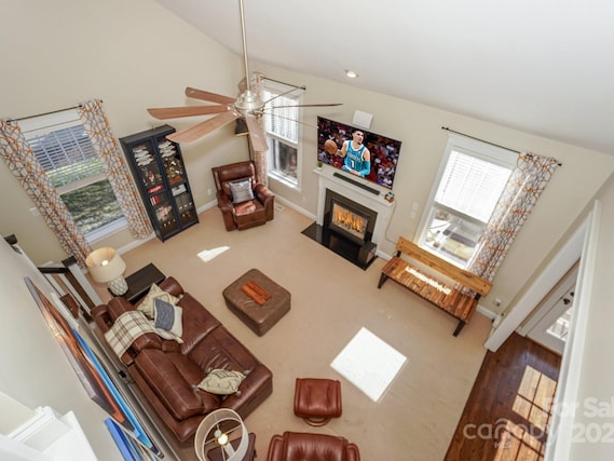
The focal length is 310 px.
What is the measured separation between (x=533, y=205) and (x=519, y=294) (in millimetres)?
1376

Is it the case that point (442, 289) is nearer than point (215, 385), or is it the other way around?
point (215, 385)

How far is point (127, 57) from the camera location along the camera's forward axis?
436cm

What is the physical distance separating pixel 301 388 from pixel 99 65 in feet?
16.1

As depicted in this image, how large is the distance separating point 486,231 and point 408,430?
2.64 m

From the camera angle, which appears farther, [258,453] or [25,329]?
[258,453]

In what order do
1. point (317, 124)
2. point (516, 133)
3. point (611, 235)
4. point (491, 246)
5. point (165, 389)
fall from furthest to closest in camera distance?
point (317, 124) → point (491, 246) → point (516, 133) → point (165, 389) → point (611, 235)

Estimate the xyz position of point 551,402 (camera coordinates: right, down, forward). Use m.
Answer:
(3.04, 2.12, 3.79)

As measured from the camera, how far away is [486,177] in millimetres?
3930

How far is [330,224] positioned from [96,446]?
5172 mm

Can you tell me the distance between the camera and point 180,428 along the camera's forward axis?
9.26ft

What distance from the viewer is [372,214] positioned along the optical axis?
17.2 ft

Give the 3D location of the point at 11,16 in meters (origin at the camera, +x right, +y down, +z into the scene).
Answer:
(-3.22, -2.33, 3.37)

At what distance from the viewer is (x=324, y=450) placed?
2.97 metres

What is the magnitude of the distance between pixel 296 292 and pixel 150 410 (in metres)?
2.42

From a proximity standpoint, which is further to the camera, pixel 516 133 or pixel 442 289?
pixel 442 289

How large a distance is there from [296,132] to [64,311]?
4383mm

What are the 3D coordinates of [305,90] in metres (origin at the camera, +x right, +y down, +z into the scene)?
(-0.01, -2.27, 4.96)

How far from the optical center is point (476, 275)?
14.5 ft

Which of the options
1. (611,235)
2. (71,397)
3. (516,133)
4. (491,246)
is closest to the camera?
(71,397)

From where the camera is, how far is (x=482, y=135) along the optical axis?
12.0 ft

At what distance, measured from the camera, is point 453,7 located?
1805mm

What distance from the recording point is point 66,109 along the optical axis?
13.4 feet
